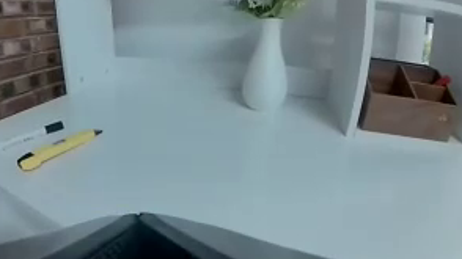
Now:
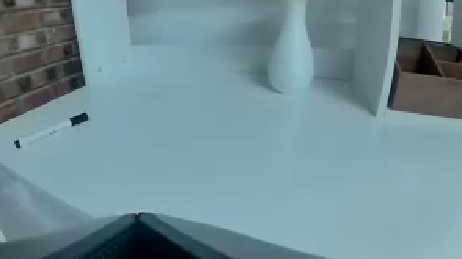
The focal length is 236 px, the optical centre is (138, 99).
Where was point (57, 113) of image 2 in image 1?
[36, 120]
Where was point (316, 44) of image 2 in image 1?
[291, 63]
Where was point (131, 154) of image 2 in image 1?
[100, 163]
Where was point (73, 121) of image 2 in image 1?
[48, 129]
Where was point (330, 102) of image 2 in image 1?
[301, 120]
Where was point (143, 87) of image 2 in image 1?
[122, 98]
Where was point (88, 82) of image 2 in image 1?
[70, 91]
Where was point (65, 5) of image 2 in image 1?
[51, 14]
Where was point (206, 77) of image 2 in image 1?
[184, 91]
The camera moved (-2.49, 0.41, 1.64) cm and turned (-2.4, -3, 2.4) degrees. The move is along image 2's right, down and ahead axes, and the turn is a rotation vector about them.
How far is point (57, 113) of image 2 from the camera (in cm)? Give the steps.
Match in image 1: (36, 120)
Lens distortion: too large to triangulate
Depth by eye ≈ 50.9 cm
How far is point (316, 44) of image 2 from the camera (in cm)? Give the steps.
Match in image 1: (291, 63)
Lens distortion: too large to triangulate
Depth by eye ≈ 58.9 cm
